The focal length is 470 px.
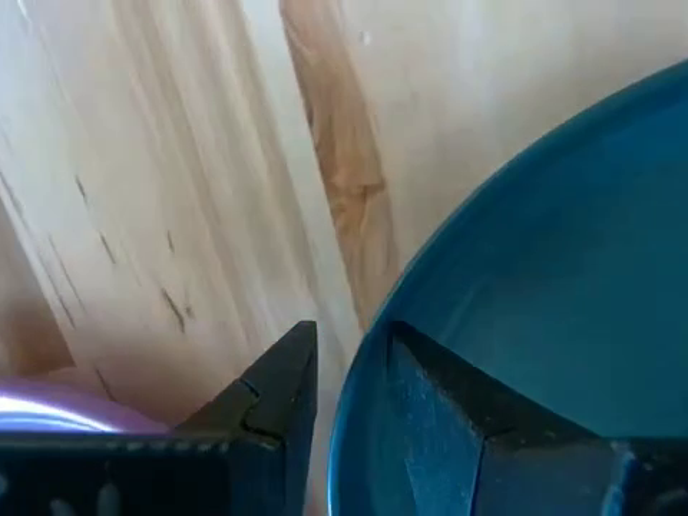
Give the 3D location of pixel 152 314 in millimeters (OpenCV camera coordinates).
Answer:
(-57, 17, 135)

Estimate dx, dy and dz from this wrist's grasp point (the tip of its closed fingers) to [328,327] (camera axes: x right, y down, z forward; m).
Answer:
(-0.008, 0.000, 0.026)

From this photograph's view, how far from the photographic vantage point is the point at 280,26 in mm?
112

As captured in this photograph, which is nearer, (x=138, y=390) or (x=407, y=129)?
(x=407, y=129)

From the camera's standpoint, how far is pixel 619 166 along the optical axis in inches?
4.43

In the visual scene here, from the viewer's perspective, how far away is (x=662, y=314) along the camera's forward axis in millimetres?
128

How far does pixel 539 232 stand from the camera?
117 mm

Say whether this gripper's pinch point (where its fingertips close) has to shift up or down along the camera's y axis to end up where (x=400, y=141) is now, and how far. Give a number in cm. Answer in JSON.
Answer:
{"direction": "up", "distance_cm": 5.0}

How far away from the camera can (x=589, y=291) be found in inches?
4.91

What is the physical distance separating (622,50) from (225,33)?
0.314 feet

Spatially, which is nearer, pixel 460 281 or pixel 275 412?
pixel 275 412

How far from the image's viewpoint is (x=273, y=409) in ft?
0.208

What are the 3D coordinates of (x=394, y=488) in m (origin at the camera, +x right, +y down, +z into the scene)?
(0.014, 0.064, 0.129)

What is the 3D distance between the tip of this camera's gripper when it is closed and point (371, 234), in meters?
0.032

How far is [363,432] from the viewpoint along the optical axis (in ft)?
0.389

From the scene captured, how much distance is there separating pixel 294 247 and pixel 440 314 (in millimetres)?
43

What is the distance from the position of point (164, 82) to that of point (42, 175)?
1.73 inches

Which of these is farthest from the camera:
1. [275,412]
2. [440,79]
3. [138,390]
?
[138,390]

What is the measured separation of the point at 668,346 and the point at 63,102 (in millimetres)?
175

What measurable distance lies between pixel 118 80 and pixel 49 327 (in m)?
0.077

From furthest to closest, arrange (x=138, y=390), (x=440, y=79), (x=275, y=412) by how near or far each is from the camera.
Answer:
(x=138, y=390), (x=440, y=79), (x=275, y=412)

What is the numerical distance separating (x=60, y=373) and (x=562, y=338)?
150 mm

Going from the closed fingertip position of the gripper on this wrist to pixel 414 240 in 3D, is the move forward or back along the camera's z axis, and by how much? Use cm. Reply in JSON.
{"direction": "forward", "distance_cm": 1.8}

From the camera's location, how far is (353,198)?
0.125 metres

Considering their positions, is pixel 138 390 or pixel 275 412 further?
pixel 138 390

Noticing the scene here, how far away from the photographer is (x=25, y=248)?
0.129m

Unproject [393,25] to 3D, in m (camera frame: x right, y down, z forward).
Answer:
(0.012, -0.056, 0.112)
